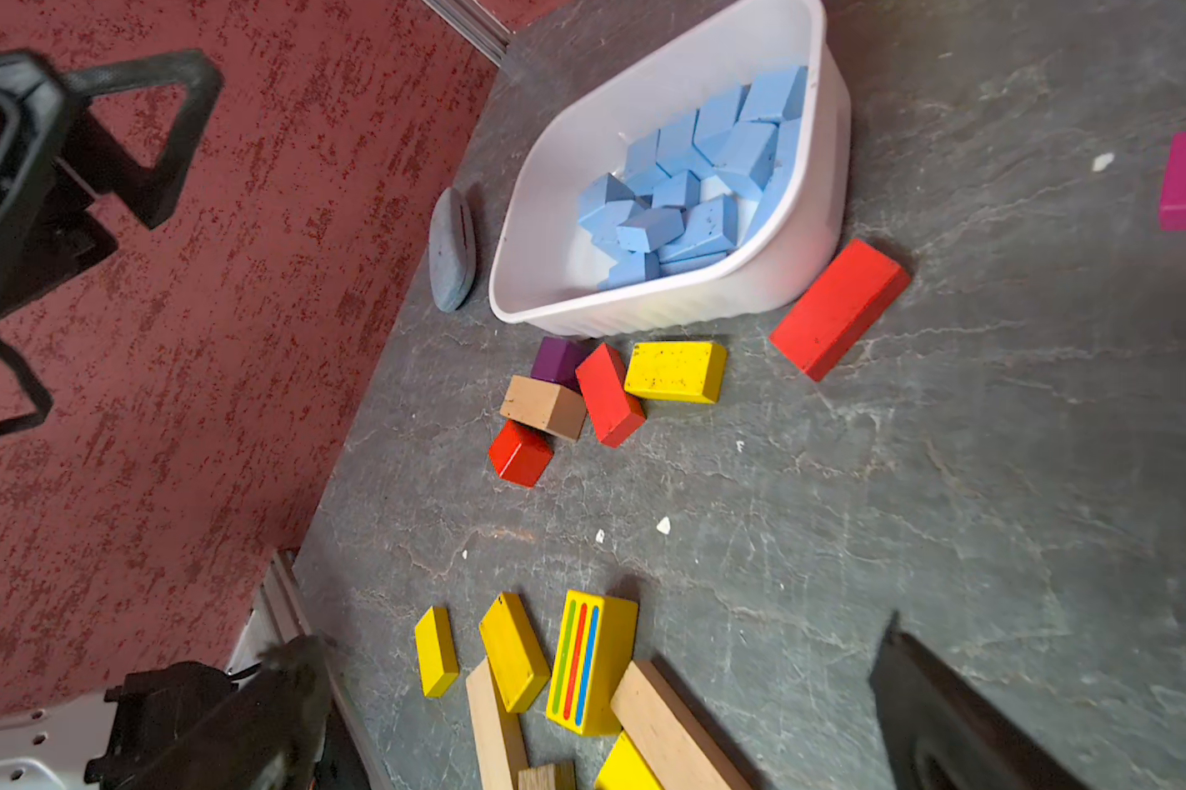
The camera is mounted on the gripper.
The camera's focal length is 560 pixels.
**Any idea how wide the red block at column 861, row 280 is?
Options: 6 cm | 3 cm**
3 cm

**Who's closer to the camera, the small blue block at column 649, row 228 or the red block at column 861, row 280?
Options: the small blue block | the red block**
the red block

